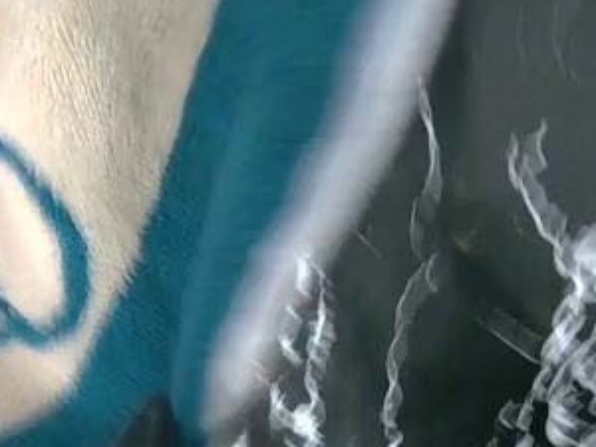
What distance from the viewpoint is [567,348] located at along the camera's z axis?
0.863 ft

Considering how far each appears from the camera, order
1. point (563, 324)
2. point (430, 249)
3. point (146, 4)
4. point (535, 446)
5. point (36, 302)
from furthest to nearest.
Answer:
point (535, 446) > point (563, 324) > point (430, 249) > point (36, 302) > point (146, 4)

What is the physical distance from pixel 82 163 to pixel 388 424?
135mm

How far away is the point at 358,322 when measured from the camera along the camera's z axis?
0.797ft

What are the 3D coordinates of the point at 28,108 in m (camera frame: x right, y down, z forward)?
(-0.068, -0.029, 0.196)

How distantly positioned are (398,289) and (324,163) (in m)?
0.05

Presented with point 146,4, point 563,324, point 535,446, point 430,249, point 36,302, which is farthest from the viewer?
point 535,446

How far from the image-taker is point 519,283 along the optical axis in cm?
24.8

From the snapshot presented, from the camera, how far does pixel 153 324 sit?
216 millimetres

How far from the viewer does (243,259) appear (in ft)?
0.70

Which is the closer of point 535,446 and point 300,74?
point 300,74

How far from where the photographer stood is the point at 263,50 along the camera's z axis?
19.8cm

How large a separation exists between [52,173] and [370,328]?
4.23 inches

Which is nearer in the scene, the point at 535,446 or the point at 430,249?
the point at 430,249

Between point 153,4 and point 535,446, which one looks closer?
point 153,4

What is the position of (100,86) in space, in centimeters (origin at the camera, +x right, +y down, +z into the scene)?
(-5.0, -3.5, 19.8)

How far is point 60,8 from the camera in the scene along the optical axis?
0.620ft

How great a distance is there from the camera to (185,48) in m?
0.20

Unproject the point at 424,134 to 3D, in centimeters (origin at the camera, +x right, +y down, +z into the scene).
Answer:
(3.3, -2.4, 22.1)

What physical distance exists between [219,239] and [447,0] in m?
0.08

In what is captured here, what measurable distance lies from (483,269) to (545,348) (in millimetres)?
41

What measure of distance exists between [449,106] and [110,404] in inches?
4.99

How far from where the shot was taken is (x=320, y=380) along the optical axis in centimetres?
25.0
